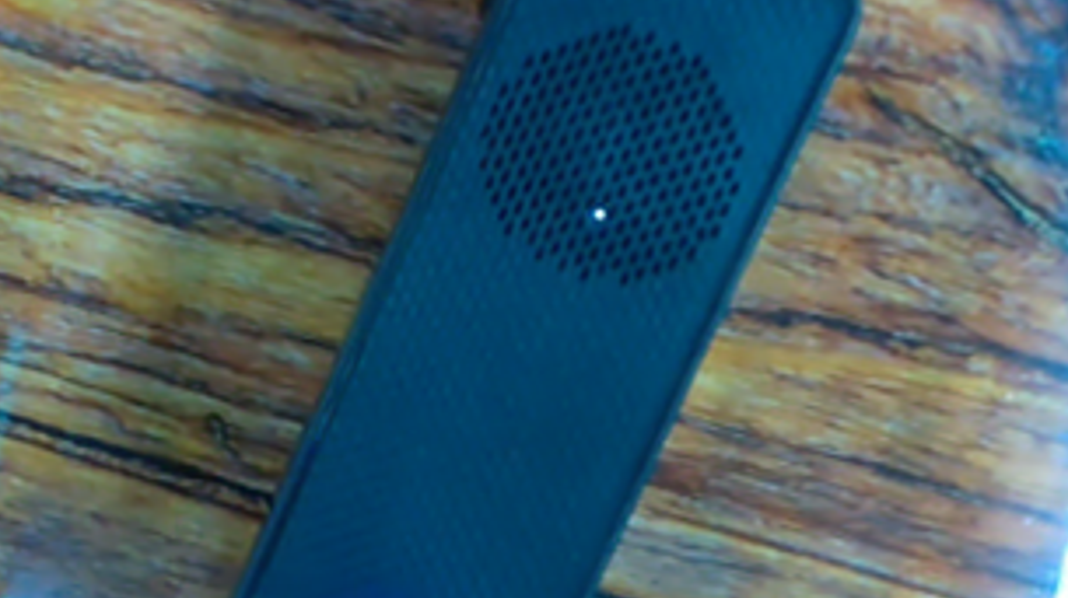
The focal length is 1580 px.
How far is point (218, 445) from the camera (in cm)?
33.3
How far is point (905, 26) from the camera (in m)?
0.333
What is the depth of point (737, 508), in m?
0.345
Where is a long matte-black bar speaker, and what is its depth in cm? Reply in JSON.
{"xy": [667, 29], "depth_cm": 26.9}
